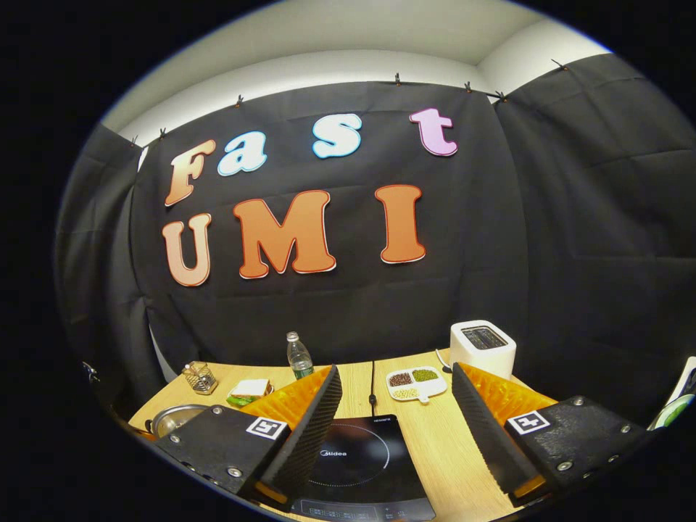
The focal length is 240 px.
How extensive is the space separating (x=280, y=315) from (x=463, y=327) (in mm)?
610

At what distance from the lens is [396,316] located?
2.604 feet

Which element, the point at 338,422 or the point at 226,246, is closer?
the point at 338,422

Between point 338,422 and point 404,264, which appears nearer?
point 338,422

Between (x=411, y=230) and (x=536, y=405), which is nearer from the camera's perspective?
(x=536, y=405)

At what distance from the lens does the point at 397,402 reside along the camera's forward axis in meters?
0.477

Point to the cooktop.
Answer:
(354, 456)

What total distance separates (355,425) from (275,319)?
0.532 m

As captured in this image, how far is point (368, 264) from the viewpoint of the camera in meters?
0.783

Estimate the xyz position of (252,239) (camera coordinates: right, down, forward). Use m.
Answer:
(-0.342, -0.086, 0.775)

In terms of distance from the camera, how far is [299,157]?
0.773 metres

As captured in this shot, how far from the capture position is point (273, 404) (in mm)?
94

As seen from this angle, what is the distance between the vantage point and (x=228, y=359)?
83.6cm

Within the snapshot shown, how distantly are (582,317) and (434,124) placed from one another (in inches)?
40.60

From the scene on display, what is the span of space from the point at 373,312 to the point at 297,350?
0.333 metres

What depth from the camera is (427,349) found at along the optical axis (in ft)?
2.635

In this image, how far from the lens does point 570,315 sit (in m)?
0.521

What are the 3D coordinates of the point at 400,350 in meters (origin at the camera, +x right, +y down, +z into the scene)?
(0.188, 0.385, 0.803)

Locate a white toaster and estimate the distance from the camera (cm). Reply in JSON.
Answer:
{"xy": [483, 346], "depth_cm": 41.3}
